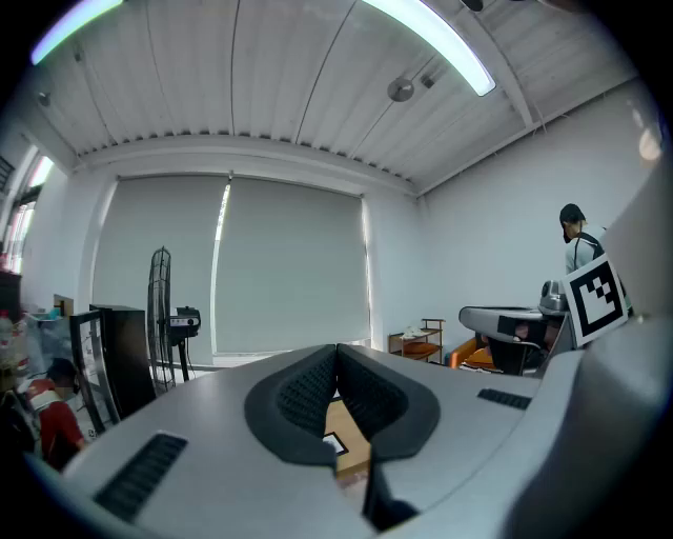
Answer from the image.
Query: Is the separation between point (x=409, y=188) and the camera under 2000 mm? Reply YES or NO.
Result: NO
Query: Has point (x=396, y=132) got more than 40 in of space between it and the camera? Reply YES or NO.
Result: YES
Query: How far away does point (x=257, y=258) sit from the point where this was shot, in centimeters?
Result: Looks like 173.0 cm.
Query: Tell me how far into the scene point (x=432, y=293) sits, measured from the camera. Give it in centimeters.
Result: It's 258.9 cm away.
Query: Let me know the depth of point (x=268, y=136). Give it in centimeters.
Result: Around 163.0 cm.
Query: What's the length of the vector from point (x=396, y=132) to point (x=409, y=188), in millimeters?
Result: Around 1204 mm.
